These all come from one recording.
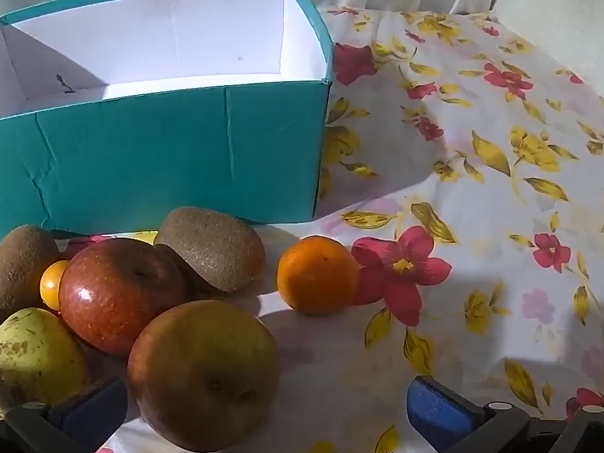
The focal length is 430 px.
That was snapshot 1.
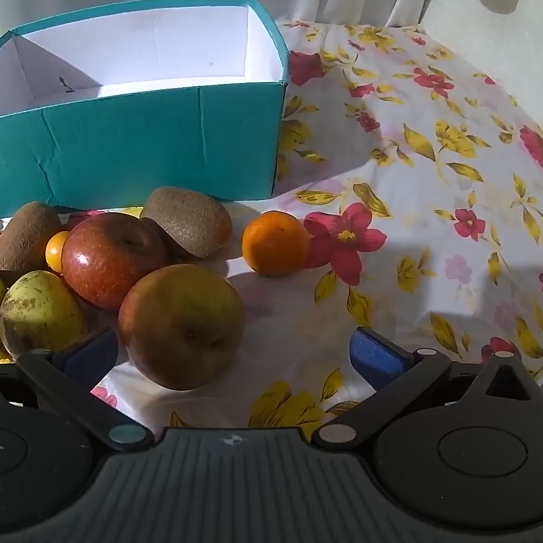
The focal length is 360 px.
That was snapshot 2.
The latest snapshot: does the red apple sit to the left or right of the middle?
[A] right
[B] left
B
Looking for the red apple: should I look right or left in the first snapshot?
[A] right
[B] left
B
